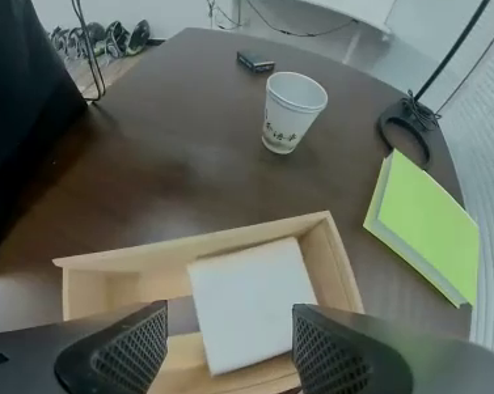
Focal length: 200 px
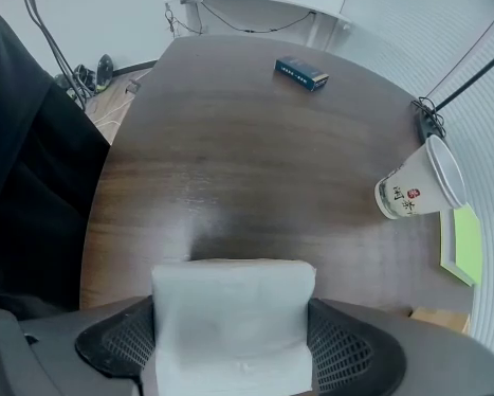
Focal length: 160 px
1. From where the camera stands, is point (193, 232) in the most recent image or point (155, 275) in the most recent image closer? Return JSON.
{"estimate": "point (155, 275) in the most recent image"}
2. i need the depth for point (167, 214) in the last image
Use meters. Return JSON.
{"estimate_m": 0.134}
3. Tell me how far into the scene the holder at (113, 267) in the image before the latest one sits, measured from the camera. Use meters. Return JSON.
{"estimate_m": 0.141}
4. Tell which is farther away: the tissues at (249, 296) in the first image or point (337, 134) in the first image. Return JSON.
{"estimate": "point (337, 134) in the first image"}
